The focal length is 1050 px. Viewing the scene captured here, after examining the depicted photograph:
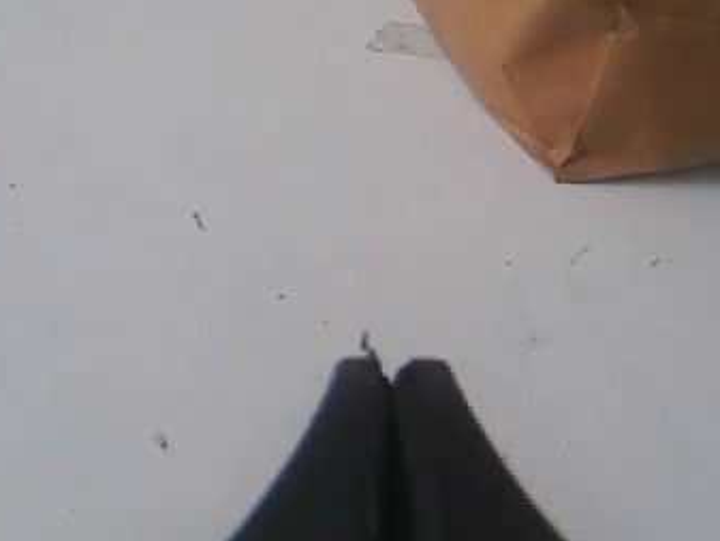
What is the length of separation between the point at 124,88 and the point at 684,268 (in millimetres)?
193

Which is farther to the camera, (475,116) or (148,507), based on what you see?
(475,116)

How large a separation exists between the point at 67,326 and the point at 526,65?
166 millimetres

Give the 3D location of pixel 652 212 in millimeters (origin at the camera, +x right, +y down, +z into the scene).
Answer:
(99, -20, 355)

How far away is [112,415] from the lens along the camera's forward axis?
26.7cm

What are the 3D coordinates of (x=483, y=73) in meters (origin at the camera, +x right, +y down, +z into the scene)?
(0.043, -0.068, 0.361)

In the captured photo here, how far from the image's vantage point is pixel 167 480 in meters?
0.258

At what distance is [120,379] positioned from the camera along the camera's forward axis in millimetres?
274

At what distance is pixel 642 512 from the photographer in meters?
0.276

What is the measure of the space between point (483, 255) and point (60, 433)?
13.5 cm

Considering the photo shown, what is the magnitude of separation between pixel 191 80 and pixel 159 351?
11.5 centimetres

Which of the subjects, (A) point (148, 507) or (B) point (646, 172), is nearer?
(A) point (148, 507)

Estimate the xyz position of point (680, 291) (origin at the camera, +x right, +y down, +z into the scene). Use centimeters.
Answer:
(10.1, 0.7, 33.2)

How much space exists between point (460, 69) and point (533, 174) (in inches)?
1.96

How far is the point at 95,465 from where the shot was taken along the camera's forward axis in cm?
25.8

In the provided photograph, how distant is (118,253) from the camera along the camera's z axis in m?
0.301

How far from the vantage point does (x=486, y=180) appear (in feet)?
1.148

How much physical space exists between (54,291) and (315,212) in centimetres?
8.1

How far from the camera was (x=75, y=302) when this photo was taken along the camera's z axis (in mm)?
287

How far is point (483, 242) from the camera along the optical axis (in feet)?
1.084
